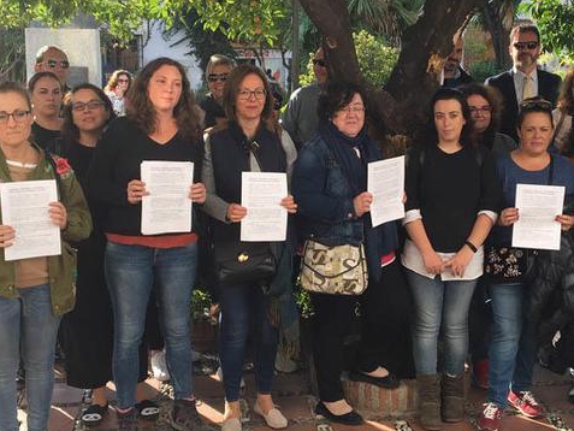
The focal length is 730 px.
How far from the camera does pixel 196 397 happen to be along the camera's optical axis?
185 inches

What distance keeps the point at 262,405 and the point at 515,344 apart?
1.50 metres

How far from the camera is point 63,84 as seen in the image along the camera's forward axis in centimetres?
524

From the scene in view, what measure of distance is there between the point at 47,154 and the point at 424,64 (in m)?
2.90

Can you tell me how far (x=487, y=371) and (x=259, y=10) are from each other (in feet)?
15.1

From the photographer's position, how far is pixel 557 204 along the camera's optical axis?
396 centimetres

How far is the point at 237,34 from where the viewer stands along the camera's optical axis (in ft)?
26.6

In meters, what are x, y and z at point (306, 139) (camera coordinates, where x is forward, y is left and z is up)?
(5.56, -0.15, 0.58)

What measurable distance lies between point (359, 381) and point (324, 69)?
252 cm

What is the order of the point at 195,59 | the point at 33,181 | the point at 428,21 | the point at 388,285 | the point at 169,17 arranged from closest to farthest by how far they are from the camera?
the point at 33,181 → the point at 388,285 → the point at 428,21 → the point at 169,17 → the point at 195,59

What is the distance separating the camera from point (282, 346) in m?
5.05

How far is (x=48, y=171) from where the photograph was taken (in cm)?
362

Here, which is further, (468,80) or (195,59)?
(195,59)

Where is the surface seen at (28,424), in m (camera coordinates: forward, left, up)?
(3.83, 1.31, -1.06)

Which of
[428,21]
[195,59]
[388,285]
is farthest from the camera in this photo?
[195,59]

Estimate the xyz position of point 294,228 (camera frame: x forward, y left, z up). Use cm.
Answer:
(415, -4, -7)

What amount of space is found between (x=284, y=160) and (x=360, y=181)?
1.43ft

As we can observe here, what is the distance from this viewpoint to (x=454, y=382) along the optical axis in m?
4.29

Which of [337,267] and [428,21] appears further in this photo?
[428,21]

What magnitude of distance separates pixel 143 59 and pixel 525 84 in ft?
105

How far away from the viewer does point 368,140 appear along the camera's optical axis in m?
4.11

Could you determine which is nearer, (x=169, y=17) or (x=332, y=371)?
(x=332, y=371)

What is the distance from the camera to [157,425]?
432 centimetres
